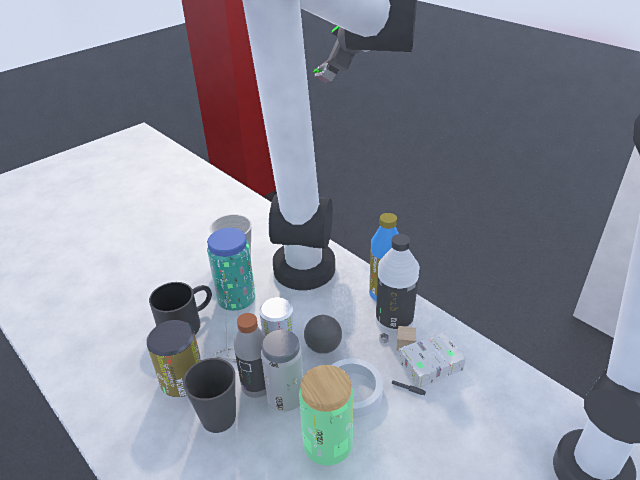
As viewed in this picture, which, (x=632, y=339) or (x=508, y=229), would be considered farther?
(x=508, y=229)

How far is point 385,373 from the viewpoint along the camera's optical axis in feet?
3.03

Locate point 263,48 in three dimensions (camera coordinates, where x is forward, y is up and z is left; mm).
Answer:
(739, 257, 76)

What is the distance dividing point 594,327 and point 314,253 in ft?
5.14

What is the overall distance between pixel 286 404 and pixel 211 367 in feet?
0.42

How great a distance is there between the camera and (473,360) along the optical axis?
3.084 ft

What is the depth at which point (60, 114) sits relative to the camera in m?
3.84

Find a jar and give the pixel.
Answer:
[282,369]

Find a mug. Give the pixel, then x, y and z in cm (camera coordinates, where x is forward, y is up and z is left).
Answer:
(177, 299), at (102.5, -11.1, 26.5)

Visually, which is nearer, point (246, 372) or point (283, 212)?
point (246, 372)

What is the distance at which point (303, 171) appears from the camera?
3.000 ft

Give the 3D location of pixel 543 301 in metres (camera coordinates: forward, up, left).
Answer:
(2.278, -0.254, -0.925)

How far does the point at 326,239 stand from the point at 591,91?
3.60m

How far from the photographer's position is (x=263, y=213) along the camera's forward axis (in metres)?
1.30

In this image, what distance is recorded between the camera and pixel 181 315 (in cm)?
95.5

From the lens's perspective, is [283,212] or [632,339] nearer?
[632,339]

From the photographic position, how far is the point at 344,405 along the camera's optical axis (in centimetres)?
72.6

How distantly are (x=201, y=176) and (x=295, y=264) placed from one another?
1.617 feet

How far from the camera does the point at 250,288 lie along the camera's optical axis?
1.03 metres
